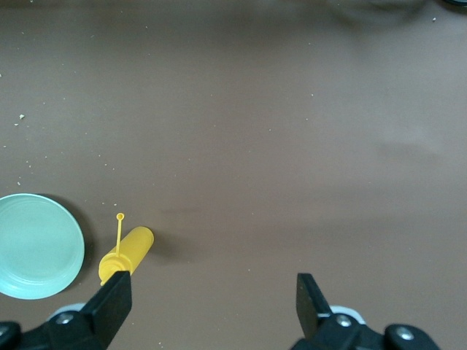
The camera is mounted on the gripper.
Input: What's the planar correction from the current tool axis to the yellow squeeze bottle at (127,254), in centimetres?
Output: In the end effector's frame, pointing the fingers straight at the yellow squeeze bottle at (127,254) calls for a shift of 15.2 centimetres left and 9.1 centimetres down.
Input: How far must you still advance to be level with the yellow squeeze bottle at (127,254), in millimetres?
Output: Projected onto the approach axis, the distance from the fingertips to the yellow squeeze bottle at (127,254) comes to 259 millimetres.
